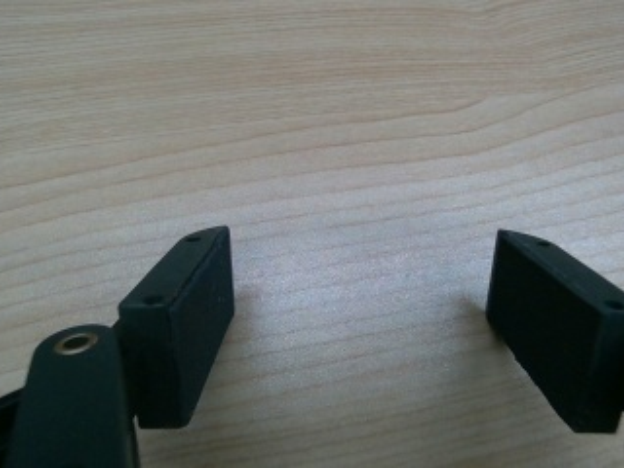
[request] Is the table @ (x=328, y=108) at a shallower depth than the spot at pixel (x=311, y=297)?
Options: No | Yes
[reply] No
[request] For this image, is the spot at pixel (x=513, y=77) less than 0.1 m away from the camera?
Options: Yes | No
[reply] No
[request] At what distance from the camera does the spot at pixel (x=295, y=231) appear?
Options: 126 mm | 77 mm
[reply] 126 mm
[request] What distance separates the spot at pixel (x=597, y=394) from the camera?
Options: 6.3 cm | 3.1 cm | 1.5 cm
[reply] 6.3 cm
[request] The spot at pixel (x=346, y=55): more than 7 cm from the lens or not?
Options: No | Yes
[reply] Yes
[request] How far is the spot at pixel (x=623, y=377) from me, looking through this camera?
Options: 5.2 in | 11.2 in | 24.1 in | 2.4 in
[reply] 2.4 in
